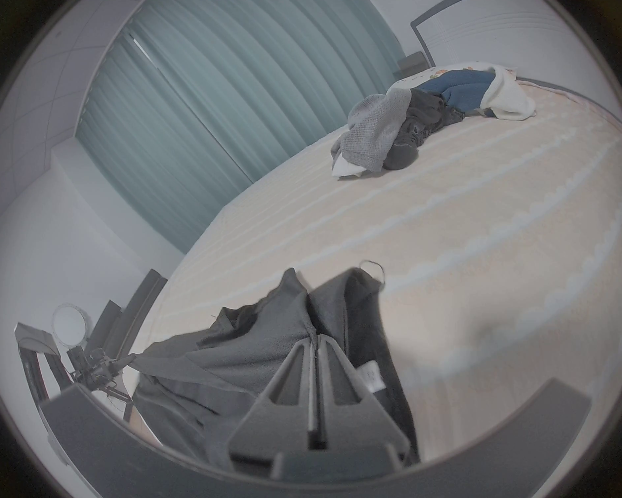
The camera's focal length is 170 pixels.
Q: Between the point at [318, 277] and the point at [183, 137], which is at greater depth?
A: The point at [183, 137], I'd say.
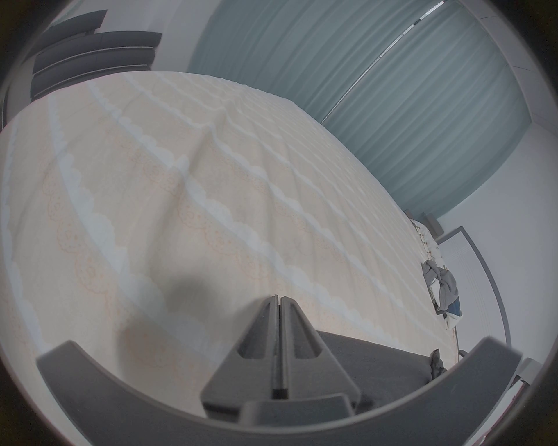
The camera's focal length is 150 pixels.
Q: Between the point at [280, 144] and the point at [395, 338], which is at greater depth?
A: The point at [280, 144], I'd say.
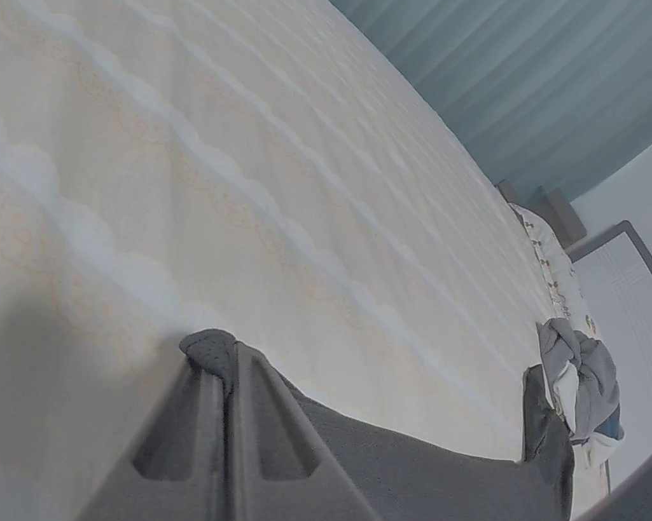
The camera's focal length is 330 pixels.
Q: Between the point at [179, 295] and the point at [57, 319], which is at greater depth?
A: The point at [179, 295], I'd say.
